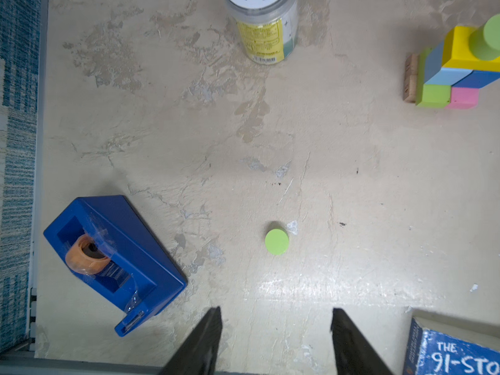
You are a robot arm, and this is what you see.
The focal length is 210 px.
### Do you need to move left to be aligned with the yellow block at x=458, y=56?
no

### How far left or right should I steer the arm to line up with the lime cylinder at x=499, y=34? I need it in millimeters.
right by 193 mm

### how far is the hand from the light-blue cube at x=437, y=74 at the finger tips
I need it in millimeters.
261 mm

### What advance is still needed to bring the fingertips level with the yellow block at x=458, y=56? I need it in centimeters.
16.0 cm

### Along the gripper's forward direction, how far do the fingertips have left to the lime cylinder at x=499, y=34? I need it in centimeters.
14.8 cm

